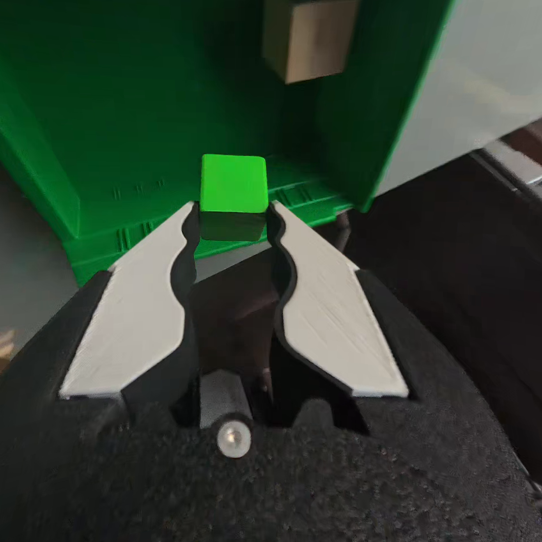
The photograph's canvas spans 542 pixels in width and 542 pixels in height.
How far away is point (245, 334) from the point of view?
3.685 meters

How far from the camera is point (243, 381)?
5.114 meters

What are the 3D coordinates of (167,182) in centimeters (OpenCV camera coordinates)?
(-11.2, -9.6, 31.6)

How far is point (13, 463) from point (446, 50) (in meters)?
0.442

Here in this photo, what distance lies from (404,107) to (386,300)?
20.4cm

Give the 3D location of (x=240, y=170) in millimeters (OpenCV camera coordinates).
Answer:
(-15, -46, 136)

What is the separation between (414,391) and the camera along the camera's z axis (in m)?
0.070

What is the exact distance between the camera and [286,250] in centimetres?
10.4

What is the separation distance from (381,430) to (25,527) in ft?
0.183

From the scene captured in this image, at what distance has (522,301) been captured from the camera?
2.669 ft

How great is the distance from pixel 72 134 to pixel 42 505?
0.281 m

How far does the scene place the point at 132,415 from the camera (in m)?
0.066

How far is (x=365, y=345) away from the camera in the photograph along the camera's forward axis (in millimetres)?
77

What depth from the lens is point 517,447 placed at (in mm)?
1690

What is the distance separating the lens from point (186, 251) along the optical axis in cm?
9.9

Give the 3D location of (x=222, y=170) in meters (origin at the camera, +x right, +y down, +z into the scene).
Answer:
(-0.022, -0.045, 0.133)

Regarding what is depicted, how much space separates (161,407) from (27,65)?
26.1cm

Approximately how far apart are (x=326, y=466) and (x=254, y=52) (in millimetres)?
290
